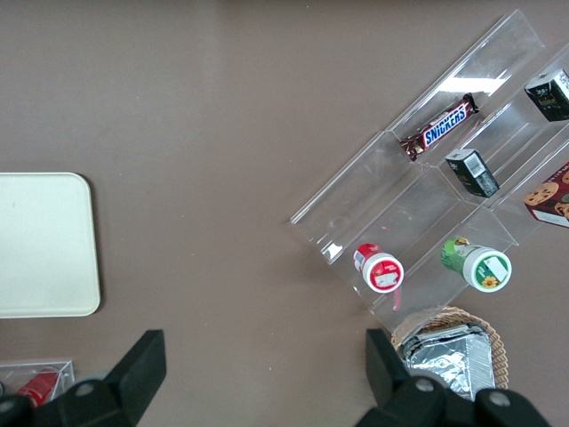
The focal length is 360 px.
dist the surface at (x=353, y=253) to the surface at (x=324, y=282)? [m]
Around 0.073 metres, point to point.
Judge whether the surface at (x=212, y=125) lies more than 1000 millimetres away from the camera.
no
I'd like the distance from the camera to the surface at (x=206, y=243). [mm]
Somewhere near 617 millimetres.
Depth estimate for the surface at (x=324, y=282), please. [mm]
That's 633 millimetres.
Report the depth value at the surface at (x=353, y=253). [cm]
Roughly 62.1 centimetres.
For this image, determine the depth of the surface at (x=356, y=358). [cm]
Around 67.5 centimetres.
